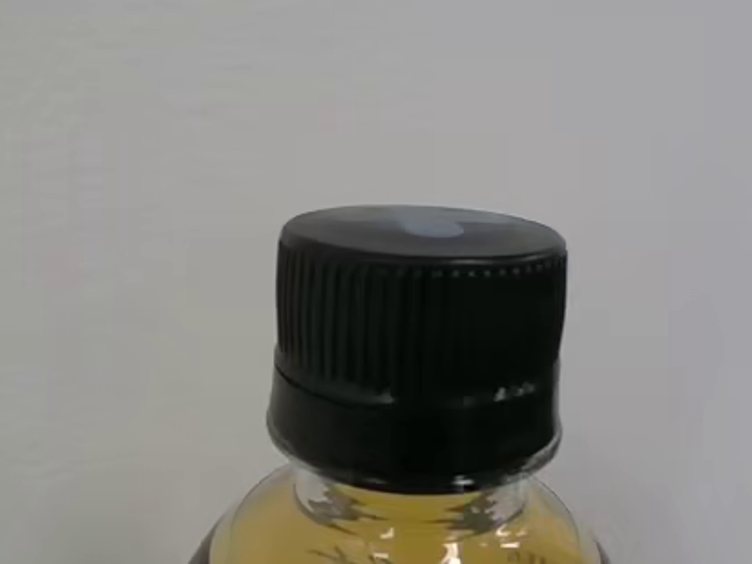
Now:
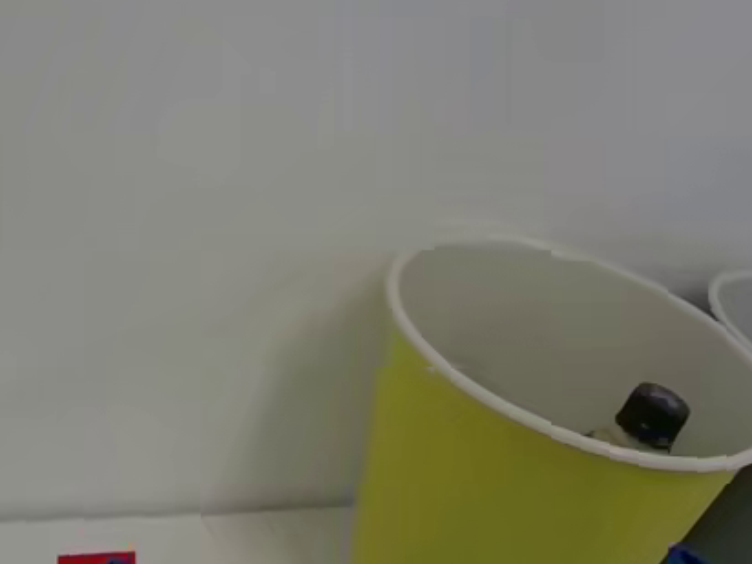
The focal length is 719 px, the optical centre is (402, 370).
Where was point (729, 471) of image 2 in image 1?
out of view
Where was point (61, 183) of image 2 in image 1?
out of view
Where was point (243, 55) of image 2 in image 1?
out of view
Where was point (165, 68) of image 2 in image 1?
out of view
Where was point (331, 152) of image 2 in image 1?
out of view
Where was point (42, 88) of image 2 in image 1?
out of view
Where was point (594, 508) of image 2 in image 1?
out of view
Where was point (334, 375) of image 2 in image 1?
out of view
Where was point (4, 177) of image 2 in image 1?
out of view
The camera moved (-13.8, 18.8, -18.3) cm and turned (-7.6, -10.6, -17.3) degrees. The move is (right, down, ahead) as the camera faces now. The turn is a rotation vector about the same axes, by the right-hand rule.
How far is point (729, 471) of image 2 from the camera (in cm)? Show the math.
Match in image 1: out of view, so can't triangulate
Depth by eye ≈ 31.3 cm
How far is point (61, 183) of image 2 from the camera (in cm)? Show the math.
Match in image 1: out of view, so can't triangulate
Depth by eye ≈ 34.4 cm
